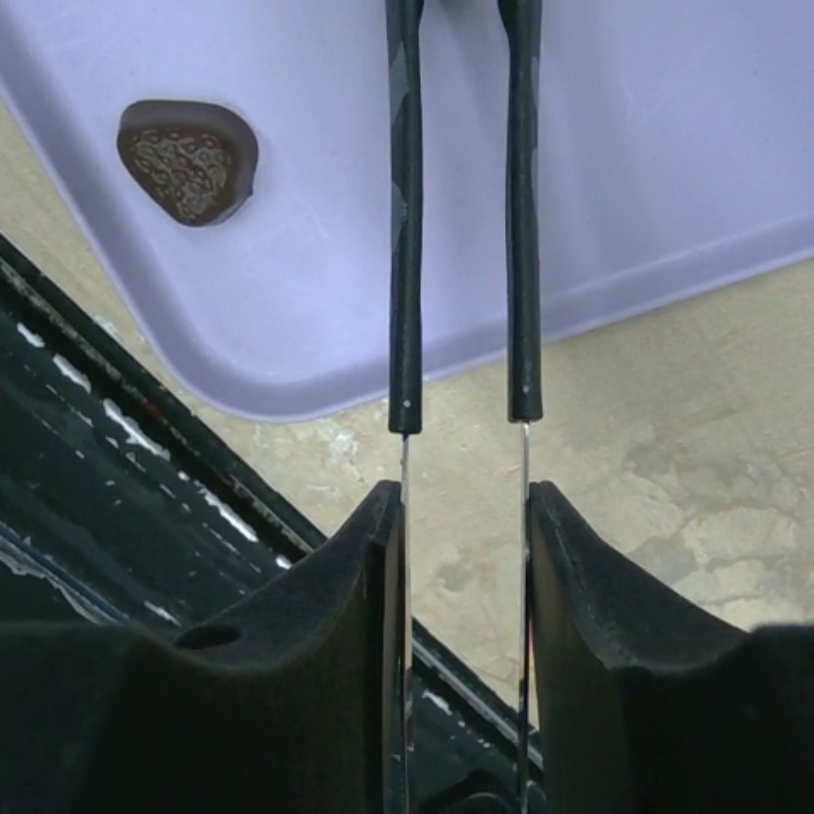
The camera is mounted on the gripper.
**Question:** Ignore everything else; how wide is the chocolate near (189, 151)? Reply in plain English.
**Answer:** Just about 3.1 cm.

**Question:** i need the depth for the purple tray near (748, 119)
Reply in plain English.
**Answer:** Depth: 19.1 cm.

**Question:** Depth estimate for the chocolate near (189, 151), please. Reply in plain English.
**Answer:** About 17.4 cm.

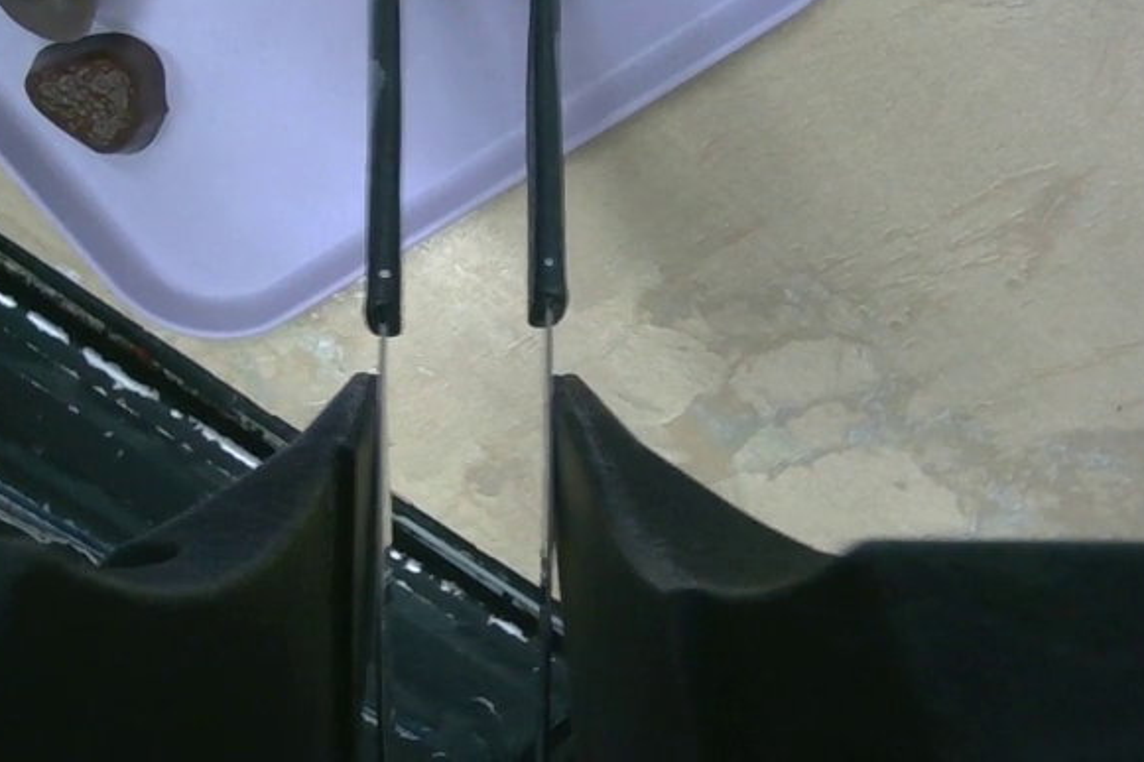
**Question:** i need the depth for the chocolate near (97, 73)
Reply in plain English.
**Answer:** Depth: 20.5 cm.

